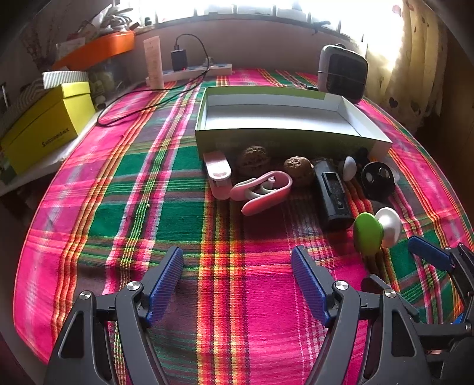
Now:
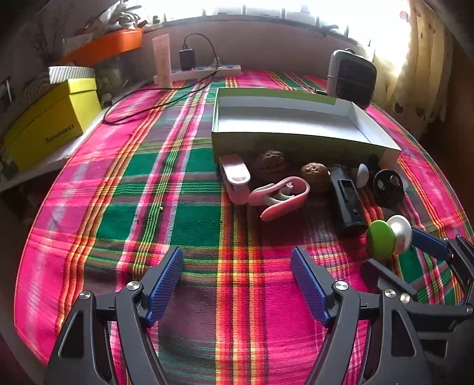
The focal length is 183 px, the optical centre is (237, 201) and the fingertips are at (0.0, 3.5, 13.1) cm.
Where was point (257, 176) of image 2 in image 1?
[240, 172]
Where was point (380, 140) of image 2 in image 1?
[371, 133]
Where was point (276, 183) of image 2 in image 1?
[258, 178]
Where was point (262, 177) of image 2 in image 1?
[244, 172]
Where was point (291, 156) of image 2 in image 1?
[276, 151]
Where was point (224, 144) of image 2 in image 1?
[208, 141]
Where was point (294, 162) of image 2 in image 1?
[278, 157]
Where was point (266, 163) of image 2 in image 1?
[248, 159]
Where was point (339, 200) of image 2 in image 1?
[323, 193]
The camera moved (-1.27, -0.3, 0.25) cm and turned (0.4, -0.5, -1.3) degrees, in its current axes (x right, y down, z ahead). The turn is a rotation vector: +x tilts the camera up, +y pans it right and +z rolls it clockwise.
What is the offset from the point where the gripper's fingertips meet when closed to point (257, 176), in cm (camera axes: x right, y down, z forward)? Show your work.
In image 1: (240, 172)
Lens distortion: small
Corrected for the turn = (240, 172) rotated by (-0.4, 0.5, 1.3) degrees = (242, 173)
Disparity in x = 242 - 257 = -15 px
Pixels from centre = 242 - 237 = 5 px
Depth = (focal length * move right - pixels from centre * move ahead) / disparity = (183 * (-1.27) - 5 * 0.25) / (-15) = (-232.41 - 1.25) / (-15) = -233.66 / (-15) = 15.6 cm
Right of the camera = (x - centre x) * depth / focal length = (257 - 237) * 15.6 / 183 = 1.7 cm
Down from the camera = (y - centre y) * depth / focal length = (176 - 201) * 15.6 / 183 = -2.1 cm
From the fingertips = (right, down, depth) - fingertips = (1.7, -2.1, 15.6) - (0.0, 3.5, 13.1) = (1.7, -5.6, 2.5) cm
Would the fingertips close on that exact spot? no
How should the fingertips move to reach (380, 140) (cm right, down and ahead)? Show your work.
In image 1: (371, 133)
Lens distortion: too large to triangulate
Estimated depth: about 19.8 cm
Right of the camera: about 21.2 cm
Down from the camera: about -8.9 cm
From the fingertips = (right, down, depth) - fingertips = (21.2, -8.9, 19.8) - (0.0, 3.5, 13.1) = (21.2, -12.4, 6.7) cm
Would the fingertips close on that exact spot? no
